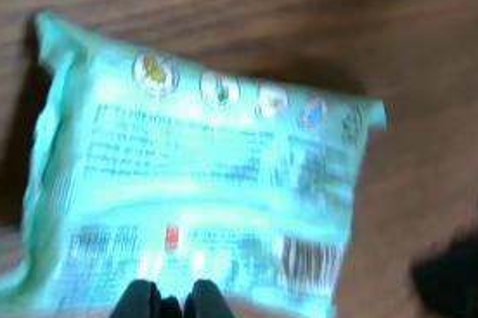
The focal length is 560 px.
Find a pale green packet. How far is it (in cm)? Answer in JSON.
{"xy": [198, 161], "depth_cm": 15.1}
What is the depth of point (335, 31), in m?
0.194
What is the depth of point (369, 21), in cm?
19.9
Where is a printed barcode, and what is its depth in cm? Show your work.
Position in the image: (309, 258)
Opposite edges: (307, 293), (314, 242)
Apparent size = √((314 - 307)² + (293 - 242)²) = 51 px
Real size ≈ 1.6 cm
Distance = focal length · real size / apparent size = 560 · 1.6 / 51 = 17.6 cm
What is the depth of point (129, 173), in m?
0.141
